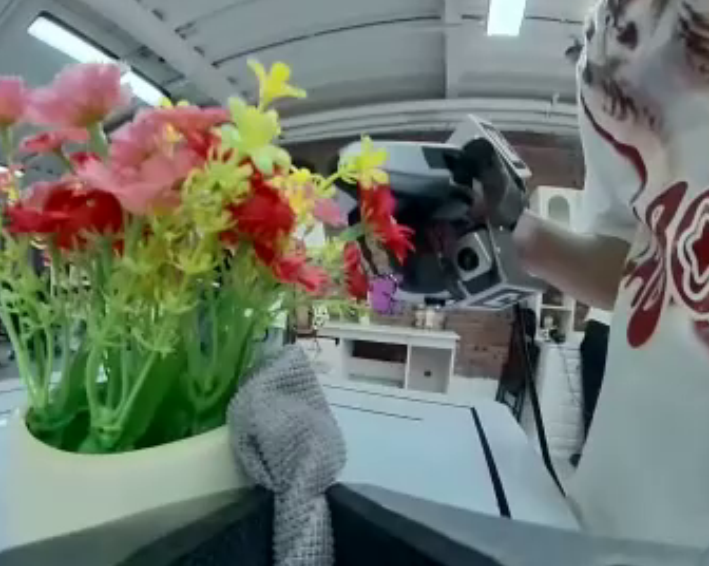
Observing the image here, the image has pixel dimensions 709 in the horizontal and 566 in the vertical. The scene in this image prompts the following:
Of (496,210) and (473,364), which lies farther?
(473,364)

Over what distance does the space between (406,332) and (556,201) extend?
5.280ft

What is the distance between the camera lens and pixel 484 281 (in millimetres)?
238

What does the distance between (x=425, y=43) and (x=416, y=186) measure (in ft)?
9.230

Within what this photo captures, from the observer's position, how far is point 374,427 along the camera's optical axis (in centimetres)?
32.2

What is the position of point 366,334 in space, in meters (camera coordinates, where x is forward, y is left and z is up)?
(2.571, -0.099, -0.415)

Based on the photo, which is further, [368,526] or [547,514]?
[547,514]

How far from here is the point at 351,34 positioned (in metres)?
2.223

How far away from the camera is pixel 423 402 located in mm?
430

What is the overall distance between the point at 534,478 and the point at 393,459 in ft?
0.404

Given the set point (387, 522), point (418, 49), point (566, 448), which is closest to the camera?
point (387, 522)

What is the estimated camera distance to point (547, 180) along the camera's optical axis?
274.7 cm

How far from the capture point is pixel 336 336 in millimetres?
2617

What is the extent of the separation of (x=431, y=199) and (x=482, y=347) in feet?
9.397

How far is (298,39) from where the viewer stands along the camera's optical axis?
2248 mm

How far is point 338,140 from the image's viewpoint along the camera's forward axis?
3171 mm

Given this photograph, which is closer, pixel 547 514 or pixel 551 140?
pixel 547 514

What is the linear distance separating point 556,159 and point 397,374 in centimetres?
242.3

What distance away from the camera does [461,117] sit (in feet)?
8.913

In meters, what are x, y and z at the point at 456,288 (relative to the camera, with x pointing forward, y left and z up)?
(0.252, -0.080, -0.003)

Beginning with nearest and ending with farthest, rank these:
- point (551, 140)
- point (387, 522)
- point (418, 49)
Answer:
point (387, 522) < point (418, 49) < point (551, 140)

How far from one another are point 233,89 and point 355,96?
1.183m

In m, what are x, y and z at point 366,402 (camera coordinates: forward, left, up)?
(0.413, -0.019, -0.160)
